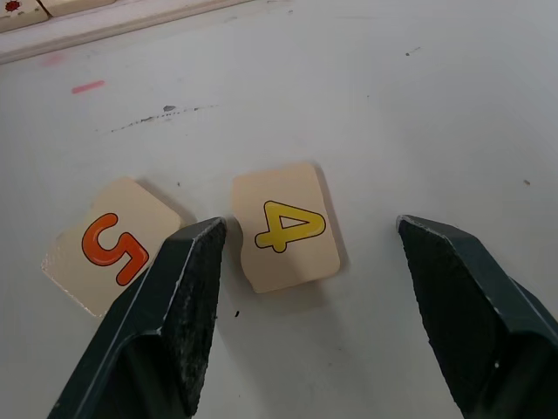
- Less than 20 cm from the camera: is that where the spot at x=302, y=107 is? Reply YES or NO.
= YES
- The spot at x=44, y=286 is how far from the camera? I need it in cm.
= 9.9
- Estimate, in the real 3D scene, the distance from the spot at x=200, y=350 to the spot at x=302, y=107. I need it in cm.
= 8.2
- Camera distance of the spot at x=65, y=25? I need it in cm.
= 12.6
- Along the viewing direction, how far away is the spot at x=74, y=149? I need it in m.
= 0.114
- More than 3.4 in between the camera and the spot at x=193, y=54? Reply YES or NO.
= YES
